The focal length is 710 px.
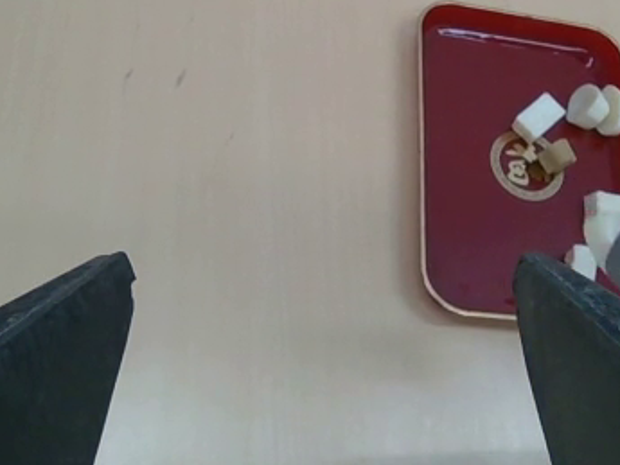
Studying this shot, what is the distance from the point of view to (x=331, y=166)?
46.3 centimetres

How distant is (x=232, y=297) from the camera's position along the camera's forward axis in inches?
16.58

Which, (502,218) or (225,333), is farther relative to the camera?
(502,218)

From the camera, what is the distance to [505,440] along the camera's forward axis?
16.46 inches

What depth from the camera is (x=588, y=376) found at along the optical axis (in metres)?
0.107

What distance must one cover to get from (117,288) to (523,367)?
345 mm

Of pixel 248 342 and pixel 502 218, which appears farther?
pixel 502 218

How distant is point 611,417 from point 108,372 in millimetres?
93

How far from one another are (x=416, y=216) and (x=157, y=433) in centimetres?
20.5

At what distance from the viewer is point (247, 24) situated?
1.615 ft

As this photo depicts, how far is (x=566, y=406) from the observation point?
118mm

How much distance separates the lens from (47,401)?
11.4cm

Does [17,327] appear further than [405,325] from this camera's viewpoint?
No

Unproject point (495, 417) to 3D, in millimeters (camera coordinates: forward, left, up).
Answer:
(422, -111, -111)

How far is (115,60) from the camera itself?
18.29 inches

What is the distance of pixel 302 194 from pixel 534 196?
0.533 feet

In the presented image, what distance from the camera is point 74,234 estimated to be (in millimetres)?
419

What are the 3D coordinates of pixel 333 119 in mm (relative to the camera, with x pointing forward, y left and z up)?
(476, -16, 77)

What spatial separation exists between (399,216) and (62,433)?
356 mm

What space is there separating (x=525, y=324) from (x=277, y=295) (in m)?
0.290

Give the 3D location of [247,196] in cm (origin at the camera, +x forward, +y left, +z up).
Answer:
(44.5, 3.9, 2.3)

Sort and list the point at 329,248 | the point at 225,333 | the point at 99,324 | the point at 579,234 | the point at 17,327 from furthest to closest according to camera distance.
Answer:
the point at 579,234 > the point at 329,248 > the point at 225,333 > the point at 99,324 > the point at 17,327

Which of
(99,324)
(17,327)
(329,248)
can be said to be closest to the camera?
(17,327)
